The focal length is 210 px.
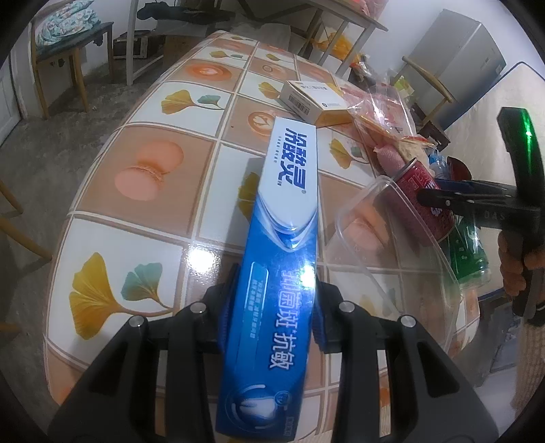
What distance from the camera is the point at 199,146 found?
0.529 feet

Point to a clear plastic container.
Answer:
(391, 252)

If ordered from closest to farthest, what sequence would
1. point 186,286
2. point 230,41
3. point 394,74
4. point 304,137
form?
point 186,286, point 304,137, point 230,41, point 394,74

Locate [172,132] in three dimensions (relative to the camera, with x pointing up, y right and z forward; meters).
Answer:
(0.074, -0.088, 0.157)

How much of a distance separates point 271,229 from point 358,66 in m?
1.96

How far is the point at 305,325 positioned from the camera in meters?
0.07

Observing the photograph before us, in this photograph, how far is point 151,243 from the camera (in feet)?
0.36

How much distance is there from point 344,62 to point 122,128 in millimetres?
959

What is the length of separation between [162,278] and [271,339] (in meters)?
0.07

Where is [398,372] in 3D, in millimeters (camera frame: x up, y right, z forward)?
(-54, 43, 47)

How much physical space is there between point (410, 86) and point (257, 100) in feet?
6.33

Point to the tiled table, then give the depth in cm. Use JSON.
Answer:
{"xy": [163, 190], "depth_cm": 13.0}

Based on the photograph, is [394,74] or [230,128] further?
[394,74]

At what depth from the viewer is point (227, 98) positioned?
0.21 m

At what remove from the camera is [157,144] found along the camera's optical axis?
14.6 centimetres

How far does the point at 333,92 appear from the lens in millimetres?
269

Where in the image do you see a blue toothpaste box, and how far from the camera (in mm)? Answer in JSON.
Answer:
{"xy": [282, 245], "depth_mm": 95}

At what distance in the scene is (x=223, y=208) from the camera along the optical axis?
0.472 ft

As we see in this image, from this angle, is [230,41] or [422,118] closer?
[230,41]

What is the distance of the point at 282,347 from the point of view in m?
0.07
